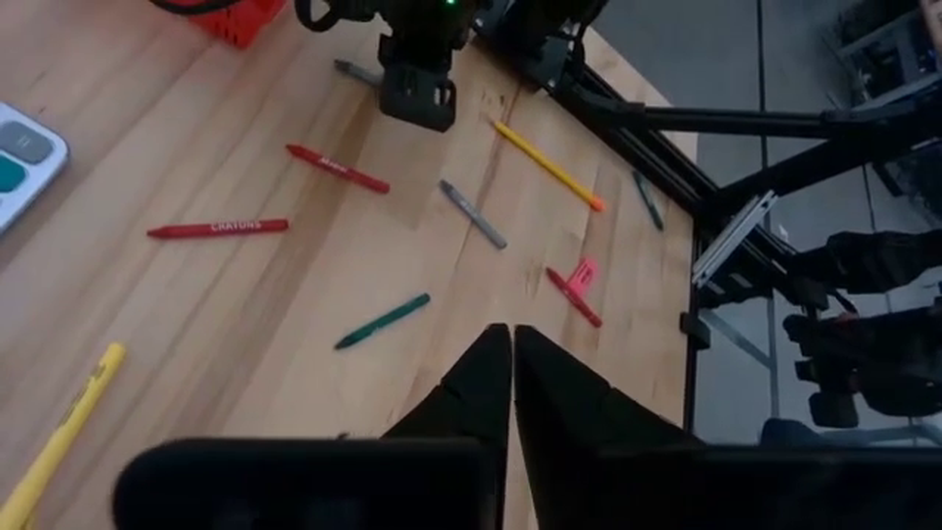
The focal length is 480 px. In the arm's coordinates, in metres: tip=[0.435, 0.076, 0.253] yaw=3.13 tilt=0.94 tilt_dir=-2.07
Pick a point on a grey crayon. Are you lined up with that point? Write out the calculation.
Grey crayon: pixel (452, 193)
Where the gripper would land if it went straight down: (276, 444)
Gap right in the picture ≈ 0.116 m
Gap up in the picture ≈ 0.228 m
Picture right, in the arm's axes = (cos(yaw), sin(yaw)) = (cos(3.13), sin(3.13)) = (-1.000, 0.012)
Picture up, in the arm's axes = (-sin(yaw), cos(yaw)) = (-0.012, -1.000)
Move = gap right * picture right + gap up * picture up = 0.116 * (-1.000, 0.012) + 0.228 * (-0.012, -1.000) = (-0.119, -0.227) m
New position = tip + move = (0.435, 0.076) + (-0.119, -0.227) = (0.316, -0.151) m
Length of the move = sqrt((-0.119)^2 + (-0.227)^2) = 0.256 m
Lined up (within 0.02 m)? 0.256 >= 0.02, so no
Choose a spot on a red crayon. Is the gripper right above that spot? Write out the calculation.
Red crayon: pixel (315, 159)
Where the gripper would land if it went straight down: (276, 444)
Gap right in the picture ≈ -0.010 m (measured parallel to the ground, though from here the point appears right of the landing spot)
Gap up in the picture ≈ 0.213 m
Picture right, in the arm's axes = (cos(yaw), sin(yaw)) = (cos(3.13), sin(3.13)) = (-1.000, 0.012)
Picture up, in the arm's axes = (-sin(yaw), cos(yaw)) = (-0.012, -1.000)
Move = gap right * picture right + gap up * picture up = -0.010 * (-1.000, 0.012) + 0.213 * (-0.012, -1.000) = (0.007, -0.213) m
New position = tip + move = (0.435, 0.076) + (0.007, -0.213) = (0.442, -0.137) m
Length of the move = sqrt(0.007^2 + (-0.213)^2) = 0.213 m
Lined up (within 0.02 m)? 0.213 >= 0.02, so no
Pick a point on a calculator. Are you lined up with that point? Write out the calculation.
Calculator: pixel (34, 147)
Where the gripper would land if it went straight down: (276, 444)
Gap right in the picture ≈ -0.166 m
Gap up in the picture ≈ 0.149 m
Picture right, in the arm's axes = (cos(yaw), sin(yaw)) = (cos(3.13), sin(3.13)) = (-1.000, 0.012)
Picture up, in the arm's axes = (-sin(yaw), cos(yaw)) = (-0.012, -1.000)
Move = gap right * picture right + gap up * picture up = -0.166 * (-1.000, 0.012) + 0.149 * (-0.012, -1.000) = (0.164, -0.151) m
New position = tip + move = (0.435, 0.076) + (0.164, -0.151) = (0.599, -0.075) m
Length of the move = sqrt(0.164^2 + (-0.151)^2) = 0.223 m
Lined up (within 0.02 m)? 0.223 >= 0.02, so no
